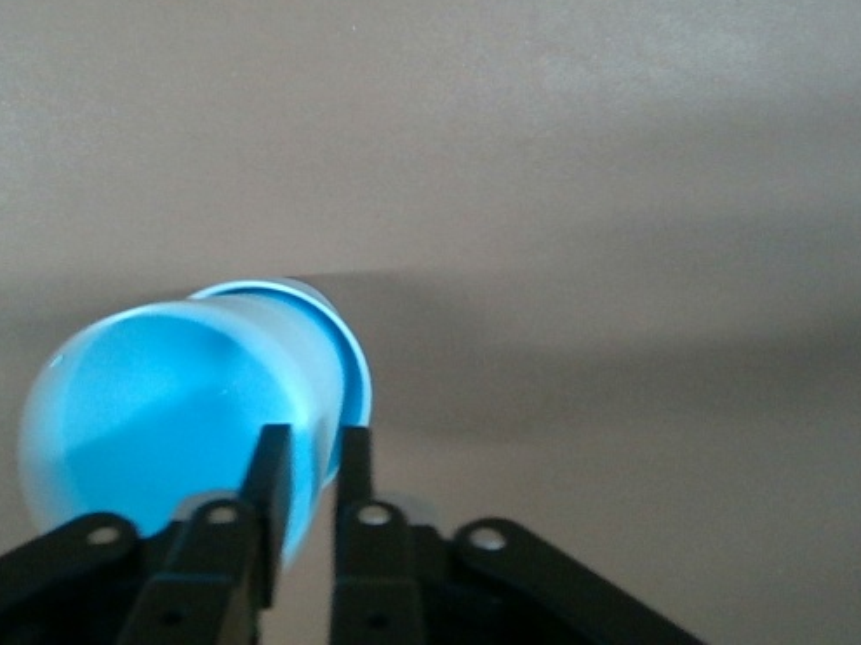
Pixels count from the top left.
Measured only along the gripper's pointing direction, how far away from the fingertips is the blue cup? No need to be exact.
3 cm
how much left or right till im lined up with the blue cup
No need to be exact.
Left by 5 cm
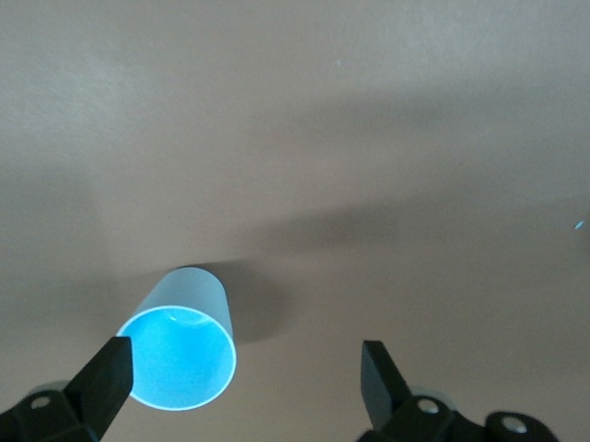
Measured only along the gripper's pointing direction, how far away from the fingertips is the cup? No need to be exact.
14 cm
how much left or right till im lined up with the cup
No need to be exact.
Left by 6 cm
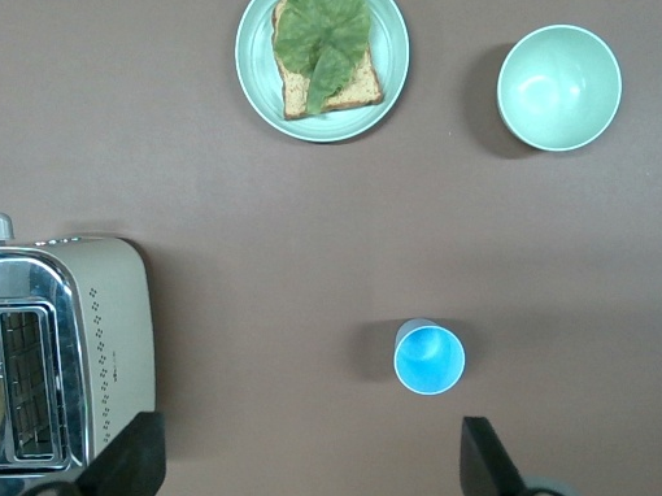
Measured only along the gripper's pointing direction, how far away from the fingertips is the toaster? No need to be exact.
28 cm
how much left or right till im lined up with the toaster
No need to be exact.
Left by 24 cm
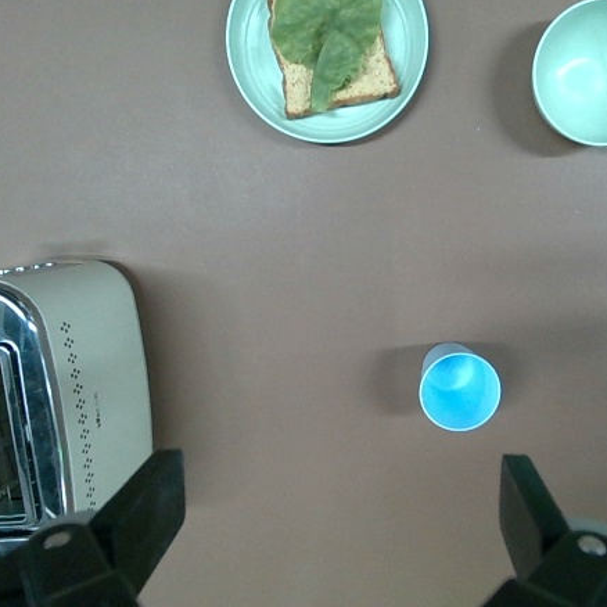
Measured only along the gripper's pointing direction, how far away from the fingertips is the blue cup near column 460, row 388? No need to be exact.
42 cm
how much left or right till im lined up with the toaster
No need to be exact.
Left by 25 cm
